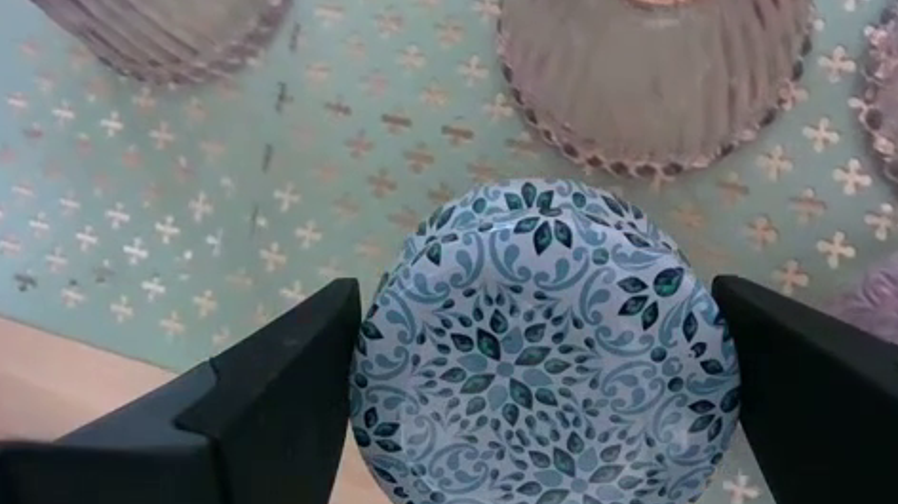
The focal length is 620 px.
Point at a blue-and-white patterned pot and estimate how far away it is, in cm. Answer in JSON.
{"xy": [546, 371], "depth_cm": 8.9}
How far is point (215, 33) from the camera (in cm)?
15.3
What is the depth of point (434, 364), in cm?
9.0
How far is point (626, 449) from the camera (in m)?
0.091
